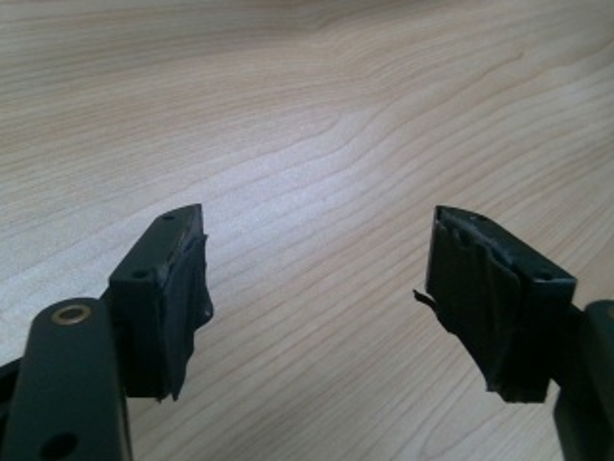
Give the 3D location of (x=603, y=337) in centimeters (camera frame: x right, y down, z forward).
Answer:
(4.4, 1.6, 6.6)

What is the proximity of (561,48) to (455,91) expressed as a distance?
0.394 feet

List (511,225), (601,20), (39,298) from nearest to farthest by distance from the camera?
(39,298) < (511,225) < (601,20)

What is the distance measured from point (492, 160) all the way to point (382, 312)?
0.112 meters

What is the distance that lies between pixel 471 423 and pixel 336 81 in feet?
0.509

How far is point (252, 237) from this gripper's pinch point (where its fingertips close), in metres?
0.045

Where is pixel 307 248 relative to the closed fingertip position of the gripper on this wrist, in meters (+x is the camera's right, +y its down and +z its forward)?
(-0.002, 0.001, 0.047)

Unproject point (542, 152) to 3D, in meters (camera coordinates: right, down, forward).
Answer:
(0.131, -0.044, 0.242)

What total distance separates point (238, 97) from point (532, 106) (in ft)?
0.597

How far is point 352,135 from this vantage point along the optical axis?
18.9 centimetres

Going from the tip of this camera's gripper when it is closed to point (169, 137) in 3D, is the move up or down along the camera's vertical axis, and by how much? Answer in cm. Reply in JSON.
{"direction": "up", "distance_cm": 4.1}

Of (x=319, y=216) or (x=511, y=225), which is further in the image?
(x=511, y=225)

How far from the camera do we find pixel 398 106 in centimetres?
20.7

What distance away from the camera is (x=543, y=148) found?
0.801 feet

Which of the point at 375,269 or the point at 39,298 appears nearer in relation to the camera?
the point at 39,298

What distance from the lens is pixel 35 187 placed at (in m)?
0.126

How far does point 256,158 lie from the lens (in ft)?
0.538

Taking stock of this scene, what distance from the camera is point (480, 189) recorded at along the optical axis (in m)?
0.211

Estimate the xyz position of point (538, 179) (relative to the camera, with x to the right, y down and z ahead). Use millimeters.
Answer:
(124, -27, 232)

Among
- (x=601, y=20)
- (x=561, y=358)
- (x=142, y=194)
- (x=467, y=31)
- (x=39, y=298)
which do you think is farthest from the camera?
(x=601, y=20)

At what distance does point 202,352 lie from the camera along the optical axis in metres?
0.131

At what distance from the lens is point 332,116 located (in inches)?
7.40

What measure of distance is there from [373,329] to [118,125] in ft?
0.396

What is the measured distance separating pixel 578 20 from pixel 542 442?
296mm

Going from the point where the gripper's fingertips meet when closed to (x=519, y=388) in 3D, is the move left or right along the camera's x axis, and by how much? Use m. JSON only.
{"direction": "right", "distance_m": 0.038}

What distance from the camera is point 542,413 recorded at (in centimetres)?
17.9

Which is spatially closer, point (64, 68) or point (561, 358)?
point (561, 358)
